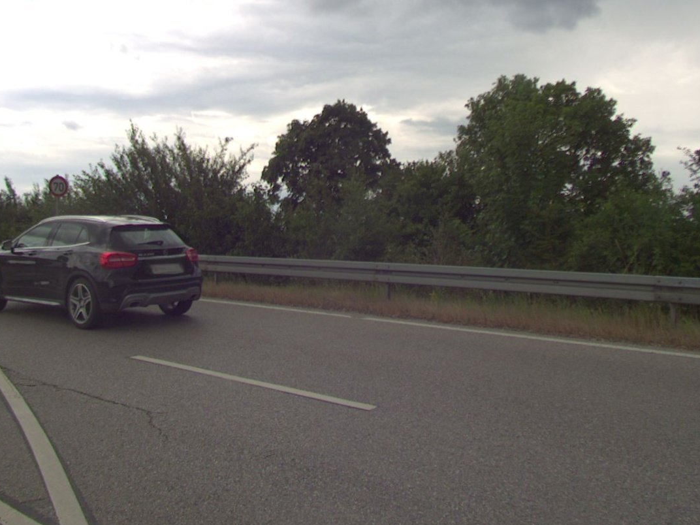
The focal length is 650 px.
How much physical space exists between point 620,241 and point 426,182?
2502 centimetres

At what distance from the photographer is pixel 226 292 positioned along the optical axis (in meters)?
7.45

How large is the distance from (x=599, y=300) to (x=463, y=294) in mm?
2407

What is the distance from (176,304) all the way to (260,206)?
23.9 ft

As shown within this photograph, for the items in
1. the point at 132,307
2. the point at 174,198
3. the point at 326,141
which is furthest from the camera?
the point at 326,141

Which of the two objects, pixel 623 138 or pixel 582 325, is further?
pixel 623 138

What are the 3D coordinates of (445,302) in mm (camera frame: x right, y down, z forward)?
(1429, 579, 10369)

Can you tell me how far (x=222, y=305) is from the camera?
24.4 ft

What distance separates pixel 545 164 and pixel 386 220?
10.4 ft

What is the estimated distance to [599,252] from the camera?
10476mm

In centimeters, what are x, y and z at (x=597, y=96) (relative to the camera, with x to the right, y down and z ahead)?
(1117, -743, 3097)

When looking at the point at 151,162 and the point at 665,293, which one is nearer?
the point at 665,293

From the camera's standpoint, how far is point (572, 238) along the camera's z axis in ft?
35.5

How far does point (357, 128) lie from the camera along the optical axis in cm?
3873

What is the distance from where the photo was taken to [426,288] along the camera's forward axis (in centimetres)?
1255

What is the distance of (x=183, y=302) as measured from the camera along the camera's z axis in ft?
23.7

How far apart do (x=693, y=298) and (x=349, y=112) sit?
32288 mm

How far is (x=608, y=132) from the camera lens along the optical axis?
102ft

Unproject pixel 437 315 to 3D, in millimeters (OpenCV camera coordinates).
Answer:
(1197, 718, 9509)

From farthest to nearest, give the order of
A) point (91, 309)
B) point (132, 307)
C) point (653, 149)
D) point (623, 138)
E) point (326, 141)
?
1. point (326, 141)
2. point (653, 149)
3. point (623, 138)
4. point (91, 309)
5. point (132, 307)

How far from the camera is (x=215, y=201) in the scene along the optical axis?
1542 cm

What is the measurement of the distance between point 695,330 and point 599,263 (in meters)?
2.52

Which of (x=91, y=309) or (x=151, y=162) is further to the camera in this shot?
(x=151, y=162)
